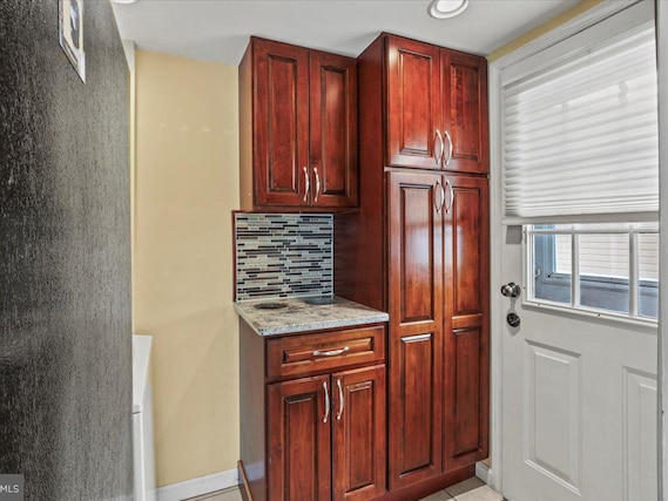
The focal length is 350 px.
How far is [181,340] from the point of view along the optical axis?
1.97 meters

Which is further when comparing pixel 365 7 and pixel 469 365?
pixel 469 365

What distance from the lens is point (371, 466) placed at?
1.75 m

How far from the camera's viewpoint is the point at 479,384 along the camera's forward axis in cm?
206

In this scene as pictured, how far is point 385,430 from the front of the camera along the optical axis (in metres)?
1.80

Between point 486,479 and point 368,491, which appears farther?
point 486,479

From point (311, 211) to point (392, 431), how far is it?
123 cm

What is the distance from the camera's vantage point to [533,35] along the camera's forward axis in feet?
5.92

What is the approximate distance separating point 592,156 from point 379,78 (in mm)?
1038

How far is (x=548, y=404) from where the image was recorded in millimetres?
1776

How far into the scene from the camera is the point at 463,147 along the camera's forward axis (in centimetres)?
200

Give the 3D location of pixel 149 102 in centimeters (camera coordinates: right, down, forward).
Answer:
(-101, -81, 189)

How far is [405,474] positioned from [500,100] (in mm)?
2074

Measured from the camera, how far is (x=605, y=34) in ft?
5.00

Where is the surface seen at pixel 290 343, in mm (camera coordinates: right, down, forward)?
(-200, 420, 1596)

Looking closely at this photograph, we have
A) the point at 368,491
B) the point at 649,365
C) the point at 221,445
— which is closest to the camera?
the point at 649,365

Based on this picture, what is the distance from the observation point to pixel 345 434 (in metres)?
1.69

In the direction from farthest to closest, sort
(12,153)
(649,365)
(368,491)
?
(368,491) → (649,365) → (12,153)

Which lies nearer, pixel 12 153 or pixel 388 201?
pixel 12 153

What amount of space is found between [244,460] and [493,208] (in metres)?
2.00

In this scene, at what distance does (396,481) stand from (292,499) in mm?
548

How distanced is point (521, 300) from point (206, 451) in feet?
6.38

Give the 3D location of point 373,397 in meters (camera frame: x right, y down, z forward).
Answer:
(0.19, 0.73, 1.77)
